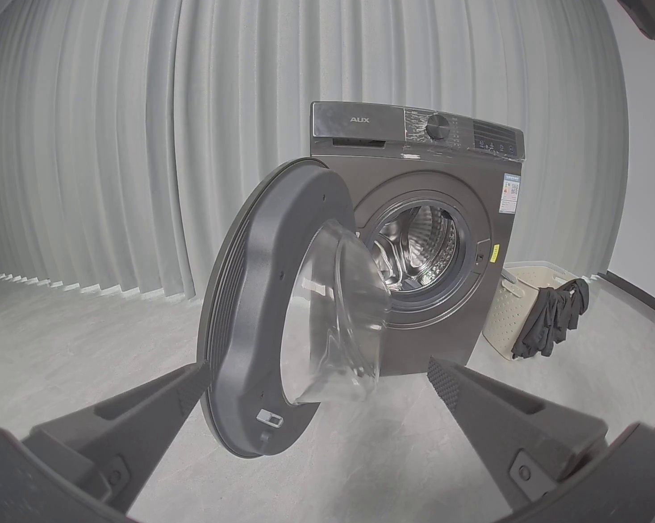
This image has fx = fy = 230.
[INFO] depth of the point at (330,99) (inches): 34.5
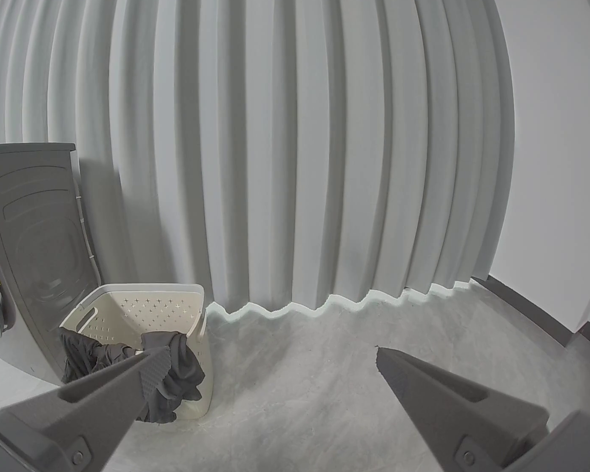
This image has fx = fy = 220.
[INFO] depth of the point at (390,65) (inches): 31.6
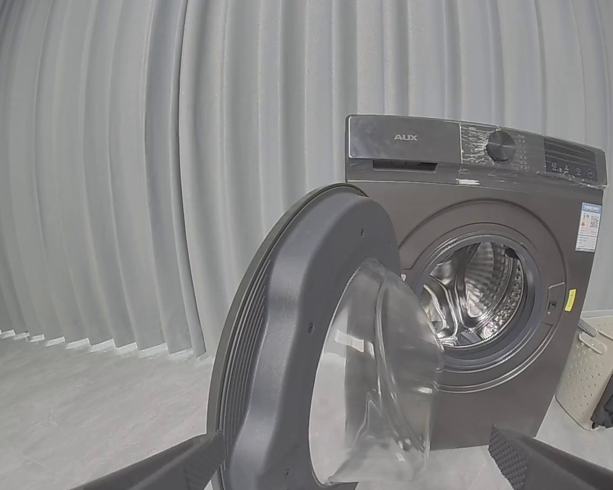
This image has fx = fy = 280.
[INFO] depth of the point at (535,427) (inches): 21.1
